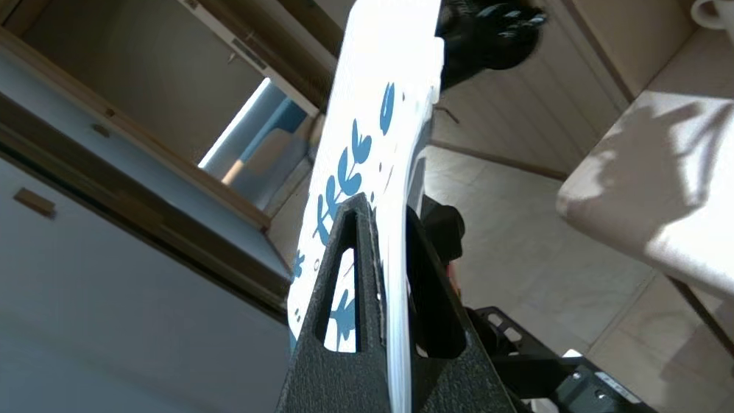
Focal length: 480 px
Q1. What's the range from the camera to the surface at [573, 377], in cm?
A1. Approx. 42.7 cm.

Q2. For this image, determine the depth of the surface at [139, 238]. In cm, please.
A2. Approx. 142.2 cm.

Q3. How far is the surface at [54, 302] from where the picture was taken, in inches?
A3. Approx. 32.9 in.

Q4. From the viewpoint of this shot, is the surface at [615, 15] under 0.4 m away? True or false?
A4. False.

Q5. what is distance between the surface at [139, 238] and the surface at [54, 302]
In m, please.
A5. Approx. 0.605 m.

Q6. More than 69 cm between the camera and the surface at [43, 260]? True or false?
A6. True.

